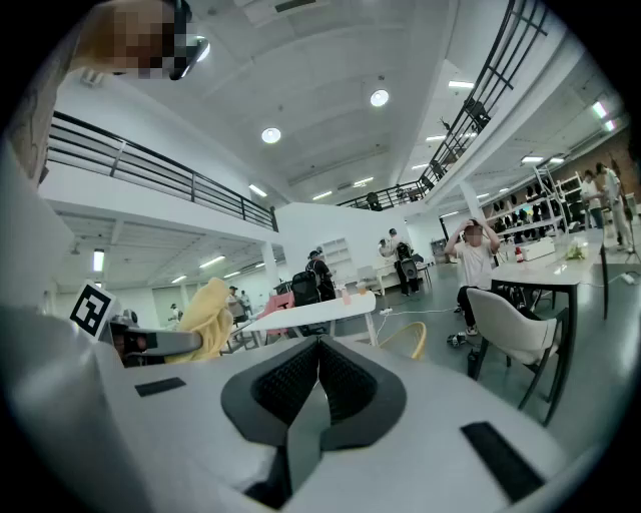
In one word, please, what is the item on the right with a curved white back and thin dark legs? Chair
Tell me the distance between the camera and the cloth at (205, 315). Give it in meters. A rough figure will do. ~0.2 meters
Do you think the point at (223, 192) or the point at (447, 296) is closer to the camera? the point at (447, 296)
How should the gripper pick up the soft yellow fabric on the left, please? Gently pinch a fold and lift.
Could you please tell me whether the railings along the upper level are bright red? No, the railings are dark.
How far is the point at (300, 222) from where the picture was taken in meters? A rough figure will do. ~4.6 meters
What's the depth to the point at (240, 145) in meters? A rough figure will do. ~3.9 meters
